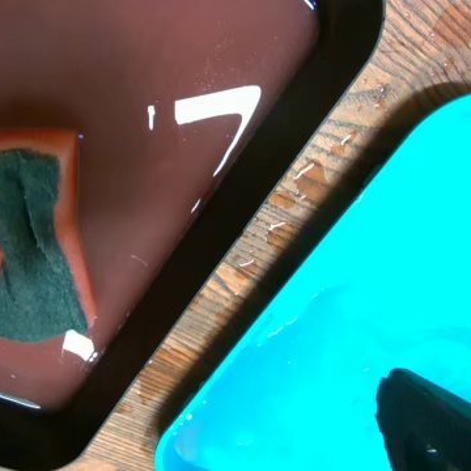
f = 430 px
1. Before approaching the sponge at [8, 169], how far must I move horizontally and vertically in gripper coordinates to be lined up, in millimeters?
left by 62 millimeters, up by 24 millimeters
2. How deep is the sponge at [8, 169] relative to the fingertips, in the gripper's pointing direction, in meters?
0.085 meters
